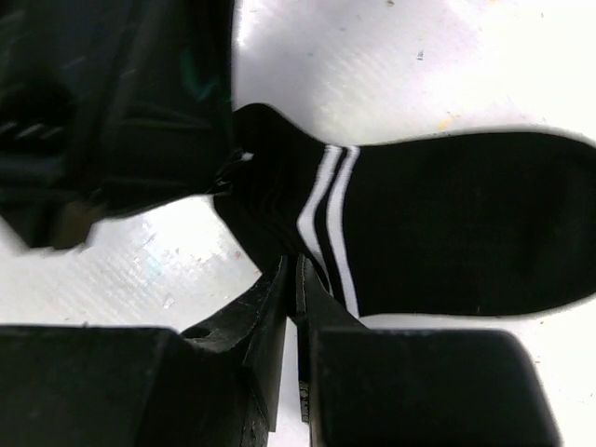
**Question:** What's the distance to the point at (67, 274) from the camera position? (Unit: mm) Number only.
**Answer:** 163

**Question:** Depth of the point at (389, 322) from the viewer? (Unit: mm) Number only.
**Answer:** 164

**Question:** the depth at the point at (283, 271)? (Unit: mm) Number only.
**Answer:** 131

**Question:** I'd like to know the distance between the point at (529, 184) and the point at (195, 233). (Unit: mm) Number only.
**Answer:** 148

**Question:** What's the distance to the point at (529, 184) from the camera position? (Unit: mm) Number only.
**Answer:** 158

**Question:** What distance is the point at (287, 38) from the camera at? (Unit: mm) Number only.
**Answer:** 157

